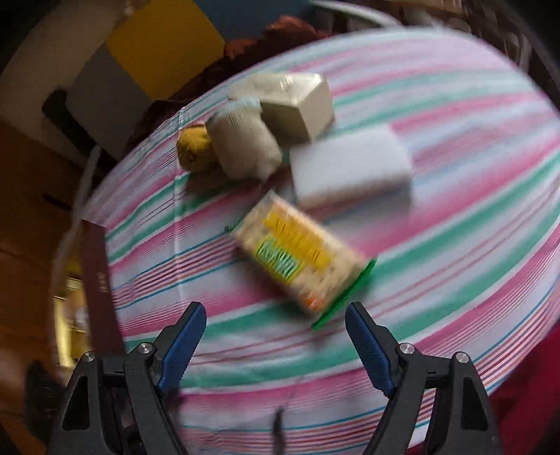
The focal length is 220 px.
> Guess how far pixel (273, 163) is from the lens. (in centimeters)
Approximately 17.5 cm
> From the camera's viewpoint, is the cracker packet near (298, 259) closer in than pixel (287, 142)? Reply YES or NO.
YES
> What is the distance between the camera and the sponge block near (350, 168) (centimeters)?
Approximately 14.8 cm
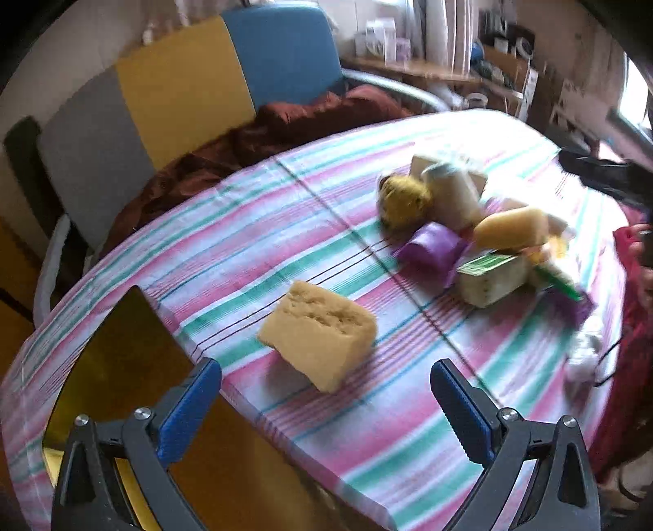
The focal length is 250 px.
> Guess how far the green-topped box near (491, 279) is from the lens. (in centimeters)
Approximately 16.9 cm
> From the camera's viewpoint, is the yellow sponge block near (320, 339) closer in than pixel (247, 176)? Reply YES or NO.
YES
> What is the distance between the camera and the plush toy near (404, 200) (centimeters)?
Approximately 22.2 cm
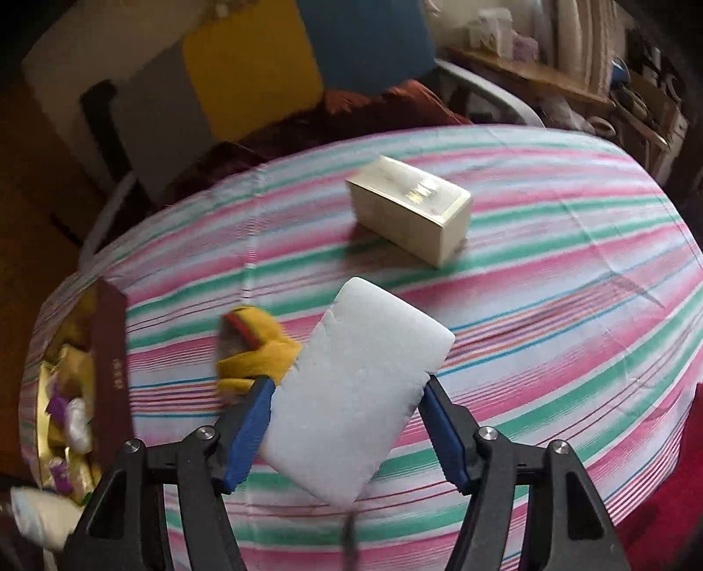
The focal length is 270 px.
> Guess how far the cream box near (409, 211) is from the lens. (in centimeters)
Approximately 18.0 cm
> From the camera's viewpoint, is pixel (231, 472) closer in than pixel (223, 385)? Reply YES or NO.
YES
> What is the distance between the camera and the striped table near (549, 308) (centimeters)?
Approximately 17.0 cm
